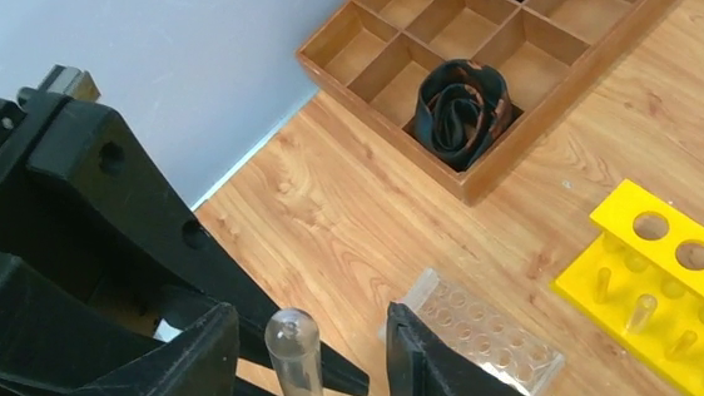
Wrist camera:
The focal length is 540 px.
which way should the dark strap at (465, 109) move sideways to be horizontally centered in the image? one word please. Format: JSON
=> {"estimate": "left"}
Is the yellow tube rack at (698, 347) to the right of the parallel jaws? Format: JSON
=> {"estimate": true}
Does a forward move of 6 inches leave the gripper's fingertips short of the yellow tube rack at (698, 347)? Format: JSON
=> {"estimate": false}
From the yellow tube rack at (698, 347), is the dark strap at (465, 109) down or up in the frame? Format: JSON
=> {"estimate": "up"}
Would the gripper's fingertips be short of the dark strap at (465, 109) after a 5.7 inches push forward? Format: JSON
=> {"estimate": true}
